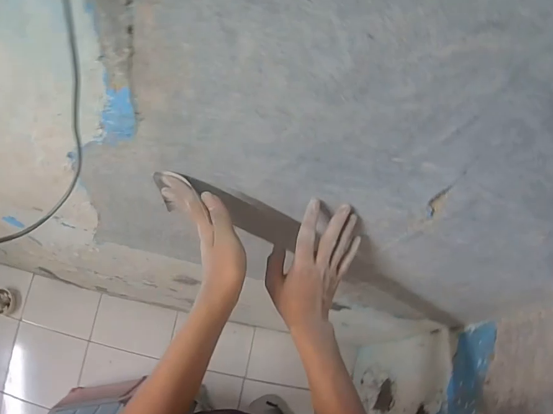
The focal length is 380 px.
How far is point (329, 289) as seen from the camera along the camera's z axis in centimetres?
49.6

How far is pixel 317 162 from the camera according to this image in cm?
38.9

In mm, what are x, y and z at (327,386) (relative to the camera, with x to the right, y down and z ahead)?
(69, 216, 429)

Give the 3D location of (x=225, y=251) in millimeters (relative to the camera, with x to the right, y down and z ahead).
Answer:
(-55, 49, 413)

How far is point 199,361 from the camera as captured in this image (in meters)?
0.376

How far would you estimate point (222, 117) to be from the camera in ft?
1.147

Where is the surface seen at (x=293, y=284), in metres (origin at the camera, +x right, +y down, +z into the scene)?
(0.022, 0.097, 0.477)

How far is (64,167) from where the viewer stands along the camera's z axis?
452 millimetres

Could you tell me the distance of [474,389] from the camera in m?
0.776

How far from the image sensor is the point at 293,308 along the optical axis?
1.553 feet

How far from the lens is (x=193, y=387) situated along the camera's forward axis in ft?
1.204

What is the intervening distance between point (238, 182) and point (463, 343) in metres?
0.794

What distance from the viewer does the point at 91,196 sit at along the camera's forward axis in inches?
20.99

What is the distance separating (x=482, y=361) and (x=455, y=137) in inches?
28.81

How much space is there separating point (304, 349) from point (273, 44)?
1.183 feet

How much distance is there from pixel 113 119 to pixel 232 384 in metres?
1.199
